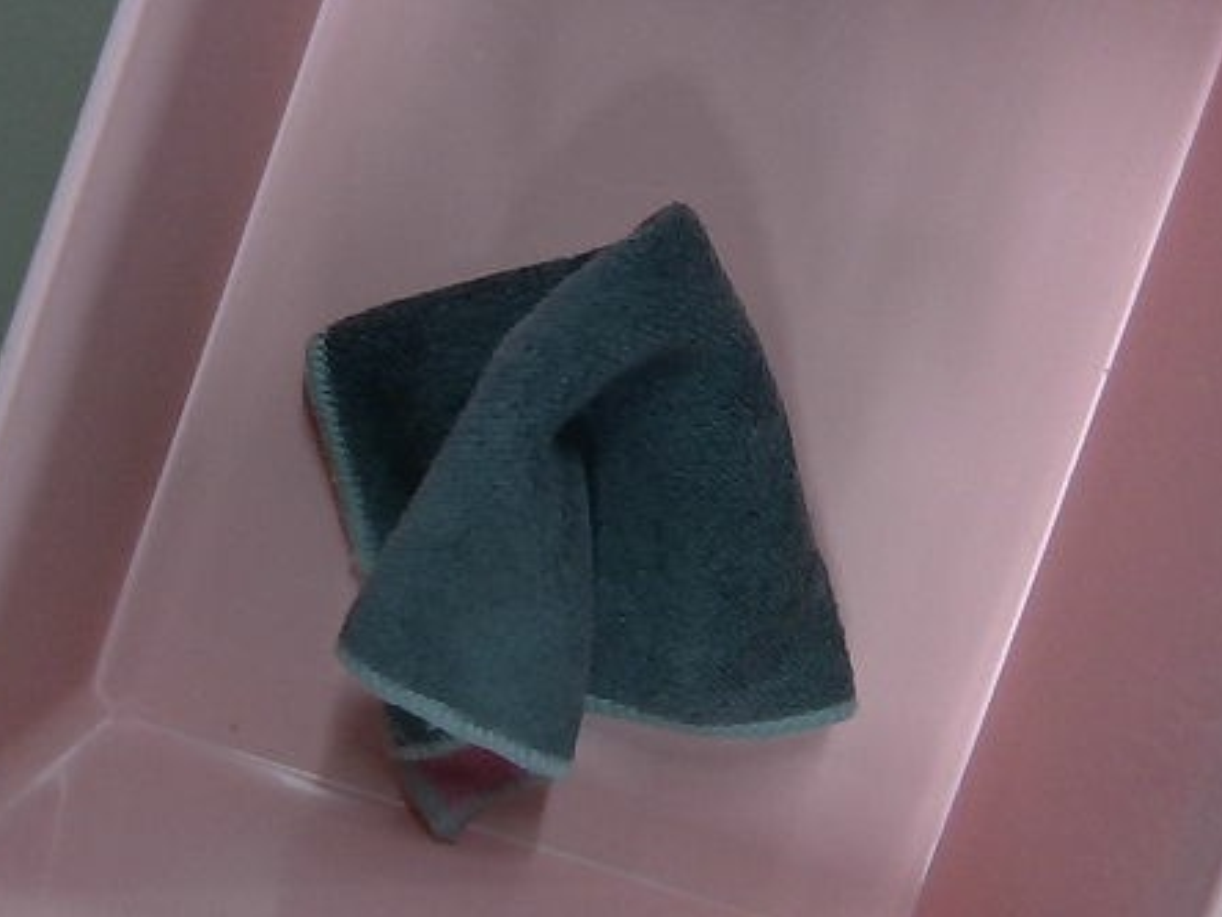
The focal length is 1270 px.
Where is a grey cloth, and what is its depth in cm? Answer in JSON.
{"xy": [582, 535], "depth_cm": 28.3}
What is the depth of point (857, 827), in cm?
33.7
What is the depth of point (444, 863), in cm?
31.5
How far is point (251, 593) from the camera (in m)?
0.325
